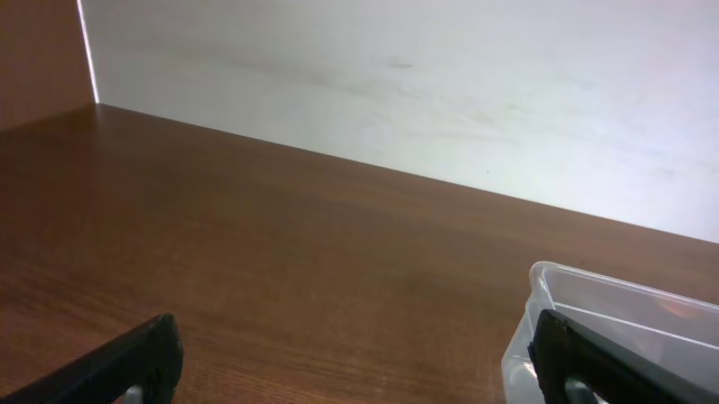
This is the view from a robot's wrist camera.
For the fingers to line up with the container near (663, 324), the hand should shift 0.232 m right.
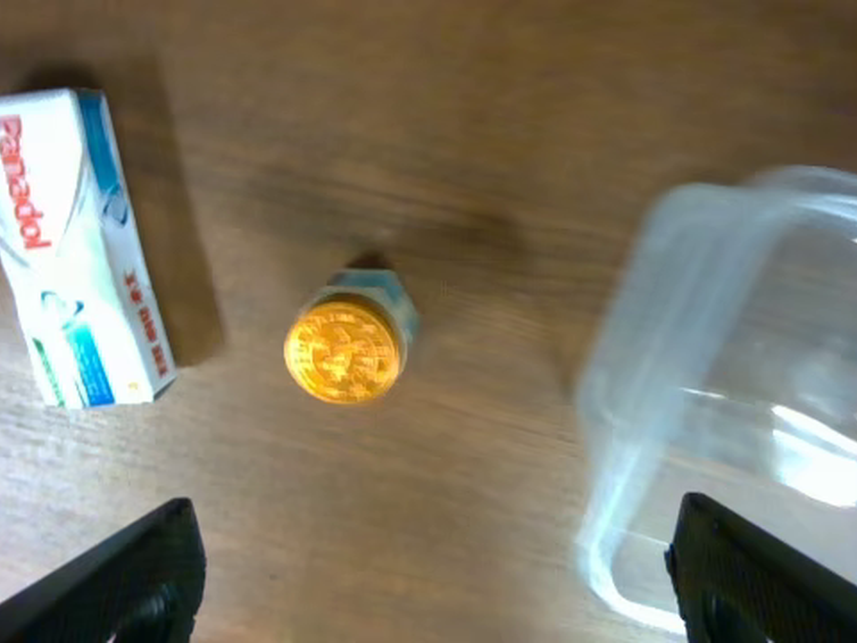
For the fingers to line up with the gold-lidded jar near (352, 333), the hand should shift 0.030 m left.
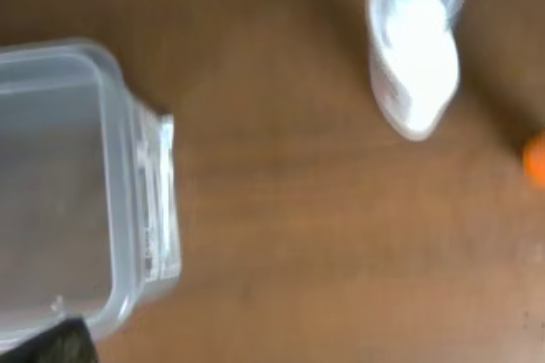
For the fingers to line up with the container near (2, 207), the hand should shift 0.222 m left.
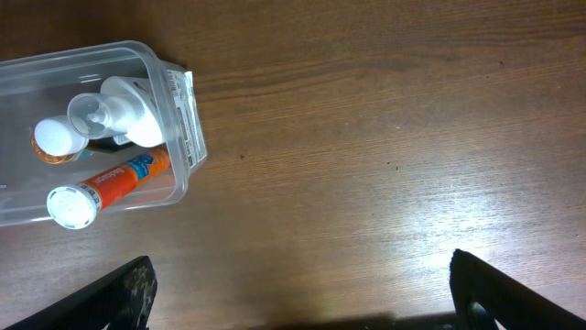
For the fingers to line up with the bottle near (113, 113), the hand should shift 0.124 m left.
